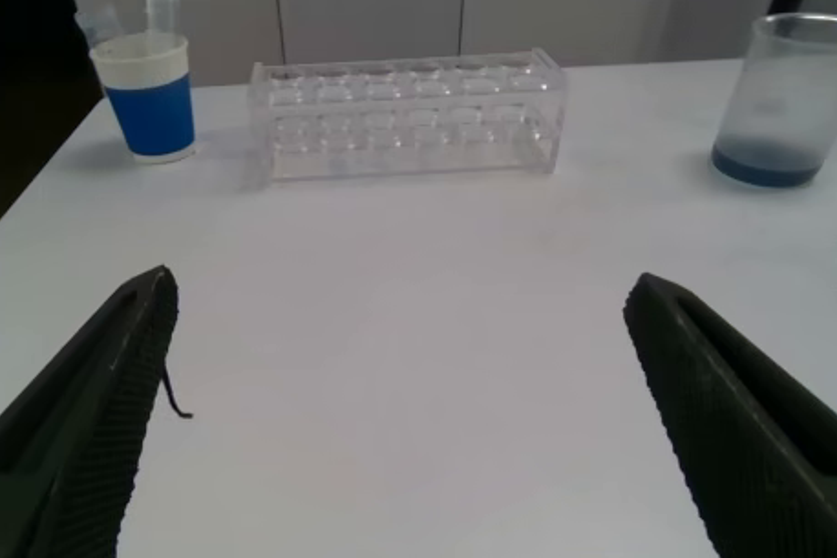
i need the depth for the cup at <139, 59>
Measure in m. In this image, the depth of the cup at <139, 59> is roughly 0.452 meters.
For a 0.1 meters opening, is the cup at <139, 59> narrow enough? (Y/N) Y
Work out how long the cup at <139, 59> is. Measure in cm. The longest measurement of the cup at <139, 59> is around 10.2 centimeters.
